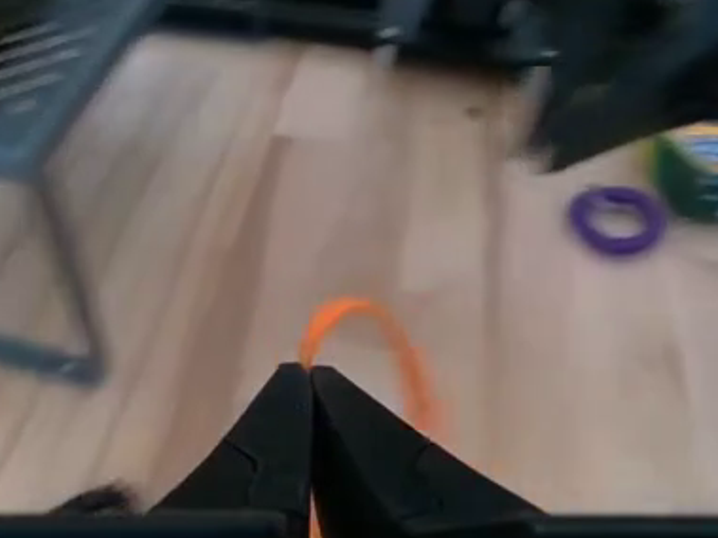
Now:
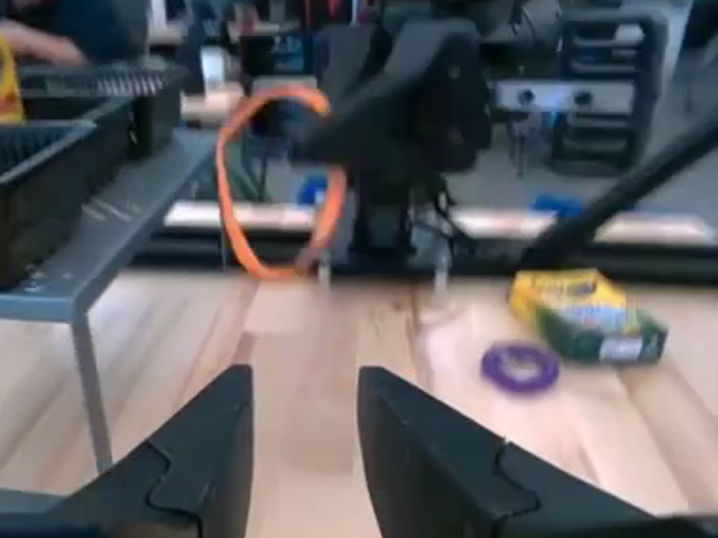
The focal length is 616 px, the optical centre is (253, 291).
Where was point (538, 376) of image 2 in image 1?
[637, 234]
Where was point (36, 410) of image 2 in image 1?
[22, 225]
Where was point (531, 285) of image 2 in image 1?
hidden
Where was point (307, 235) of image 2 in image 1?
out of view
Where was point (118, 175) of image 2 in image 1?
out of view
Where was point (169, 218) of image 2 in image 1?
out of view
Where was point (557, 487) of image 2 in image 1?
on the gripper
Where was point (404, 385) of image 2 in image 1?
on the gripper
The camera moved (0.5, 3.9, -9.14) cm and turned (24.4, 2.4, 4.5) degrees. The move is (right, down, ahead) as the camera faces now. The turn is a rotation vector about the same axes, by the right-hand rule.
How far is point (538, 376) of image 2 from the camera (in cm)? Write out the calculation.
In image 1: (637, 234)
Lens distortion: small
Without the rotation = (637, 234) rotated by (-24.4, -2.4, -4.5) degrees = (622, 472)
Parallax in y = 472 - 376 = 96 px
Pixels from centre = 472 - 291 = 181 px
Depth = (focal length * move down - pixels from centre * move ahead) / parallax = (616 * 3.9 - 181 * (-9.14)) / 96 = (2402.4 - (-1654.34)) / 96 = 4056.74 / 96 = 42.3 cm
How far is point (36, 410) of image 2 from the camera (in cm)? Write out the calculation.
In image 1: (22, 225)
Lens distortion: small
Without the rotation = (22, 225) rotated by (-24.4, -2.4, -4.5) degrees = (-16, 517)
Parallax in y = 517 - 410 = 107 px
Pixels from centre = 517 - 291 = 226 px
Depth = (focal length * move down - pixels from centre * move ahead) / parallax = (616 * 3.9 - 226 * (-9.14)) / 107 = (2402.4 - (-2065.64)) / 107 = 4468.04 / 107 = 41.8 cm
